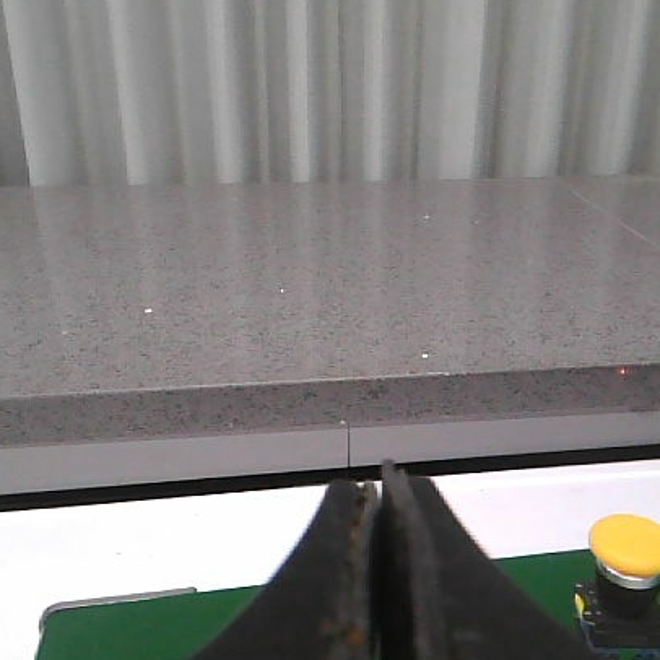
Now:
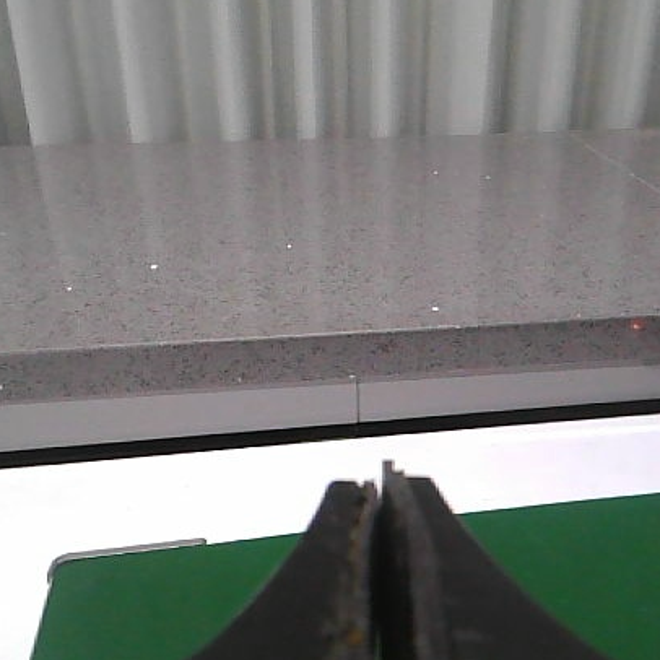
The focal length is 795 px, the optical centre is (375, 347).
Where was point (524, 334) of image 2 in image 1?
[511, 381]
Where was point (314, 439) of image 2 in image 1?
[305, 483]
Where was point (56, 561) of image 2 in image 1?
[47, 610]
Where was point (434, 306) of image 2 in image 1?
[424, 353]
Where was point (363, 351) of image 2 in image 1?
[354, 397]
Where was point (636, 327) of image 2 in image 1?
[621, 375]
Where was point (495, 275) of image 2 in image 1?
[483, 322]
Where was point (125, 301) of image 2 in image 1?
[120, 346]
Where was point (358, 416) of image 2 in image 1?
[348, 461]
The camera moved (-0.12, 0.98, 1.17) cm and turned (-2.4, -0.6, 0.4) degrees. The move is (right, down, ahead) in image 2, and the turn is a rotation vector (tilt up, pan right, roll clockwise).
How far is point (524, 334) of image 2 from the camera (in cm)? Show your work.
Same point in image 1: (511, 381)
Lens distortion: small
Corrected for the turn = (511, 381) rotated by (2.4, 0.6, -0.4) degrees = (520, 347)
Shift in y = 347 - 334 = 13 px
Pixels from centre = 347 - 347 = 0 px
Depth = (focal length * move down - pixels from centre * move ahead) / shift = (795 * 0.98 - 0 * 1.17) / 13 = (779.1 - 0) / 13 = 779.1 / 13 = 59.9 cm
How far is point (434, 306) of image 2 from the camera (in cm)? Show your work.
Same point in image 1: (424, 353)
Lens distortion: small
Corrected for the turn = (424, 353) rotated by (2.4, 0.6, -0.4) degrees = (432, 319)
Shift in y = 319 - 306 = 13 px
Pixels from centre = 319 - 347 = -28 px
Depth = (focal length * move down - pixels from centre * move ahead) / shift = (795 * 0.98 - (-28) * 1.17) / 13 = (779.1 - (-32.76)) / 13 = 811.86 / 13 = 62.5 cm
